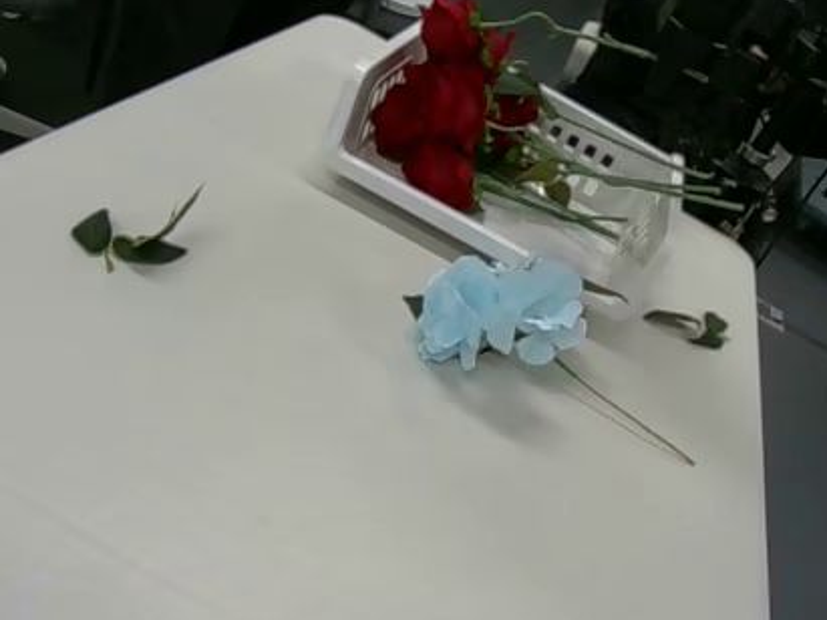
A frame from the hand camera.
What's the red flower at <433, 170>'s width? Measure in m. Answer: about 0.073 m
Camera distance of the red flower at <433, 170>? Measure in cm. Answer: about 81.5 cm
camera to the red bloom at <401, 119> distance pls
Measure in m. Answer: about 0.843 m
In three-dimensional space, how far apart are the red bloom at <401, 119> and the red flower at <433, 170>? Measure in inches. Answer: about 2.9 in
